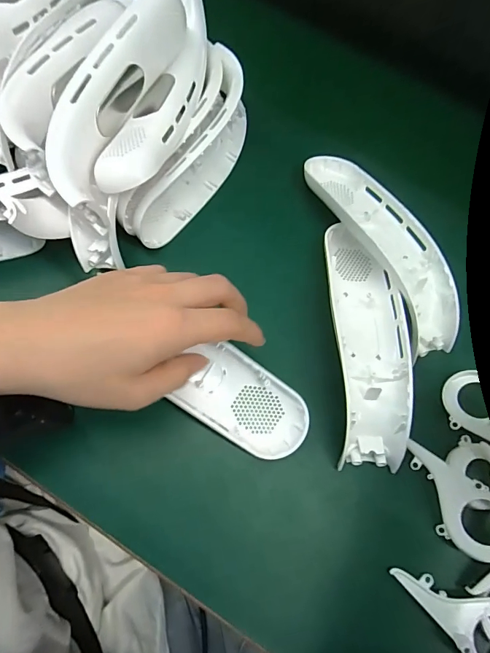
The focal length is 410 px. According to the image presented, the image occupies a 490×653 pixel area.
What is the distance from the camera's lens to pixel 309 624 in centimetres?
26.9

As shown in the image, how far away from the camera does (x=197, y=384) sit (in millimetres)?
291

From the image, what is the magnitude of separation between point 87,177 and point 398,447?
11.77 inches

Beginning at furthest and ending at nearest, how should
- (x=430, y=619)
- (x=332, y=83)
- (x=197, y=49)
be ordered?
1. (x=332, y=83)
2. (x=197, y=49)
3. (x=430, y=619)

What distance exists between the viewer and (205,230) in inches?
14.31

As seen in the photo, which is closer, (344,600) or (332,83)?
(344,600)

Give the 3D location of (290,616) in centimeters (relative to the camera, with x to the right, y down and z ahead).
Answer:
(3.0, 19.3, 27.0)

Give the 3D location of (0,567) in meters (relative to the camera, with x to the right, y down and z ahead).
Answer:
(-0.157, 0.155, 0.261)

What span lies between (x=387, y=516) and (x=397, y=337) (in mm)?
127

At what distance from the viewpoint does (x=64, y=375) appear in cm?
20.8

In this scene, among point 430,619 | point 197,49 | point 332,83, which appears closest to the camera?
point 430,619

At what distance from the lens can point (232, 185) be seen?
380 millimetres

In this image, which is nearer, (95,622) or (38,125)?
(38,125)

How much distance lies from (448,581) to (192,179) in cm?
36.2

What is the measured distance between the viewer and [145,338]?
0.710 feet

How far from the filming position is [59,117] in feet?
0.919

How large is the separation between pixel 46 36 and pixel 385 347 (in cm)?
35.5

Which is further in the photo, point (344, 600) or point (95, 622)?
point (95, 622)

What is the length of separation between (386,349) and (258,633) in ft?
0.688

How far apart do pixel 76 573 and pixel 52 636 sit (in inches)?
2.94

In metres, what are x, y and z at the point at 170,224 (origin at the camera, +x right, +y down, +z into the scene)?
(-0.065, -0.089, 0.354)

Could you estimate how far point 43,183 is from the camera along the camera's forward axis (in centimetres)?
30.0

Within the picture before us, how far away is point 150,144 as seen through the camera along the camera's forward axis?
29.1 cm
